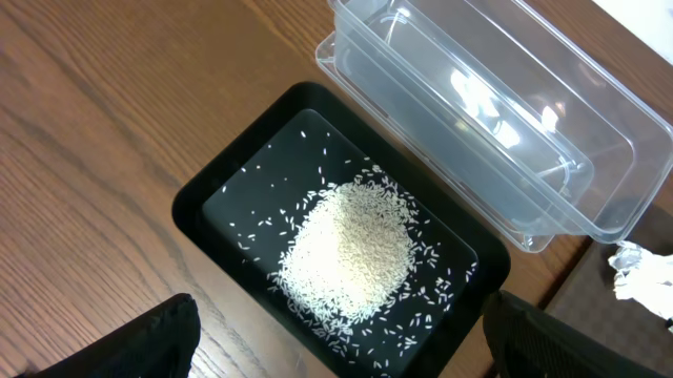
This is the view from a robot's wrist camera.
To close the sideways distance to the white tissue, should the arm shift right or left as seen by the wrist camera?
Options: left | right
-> right
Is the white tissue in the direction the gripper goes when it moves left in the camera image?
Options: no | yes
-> no
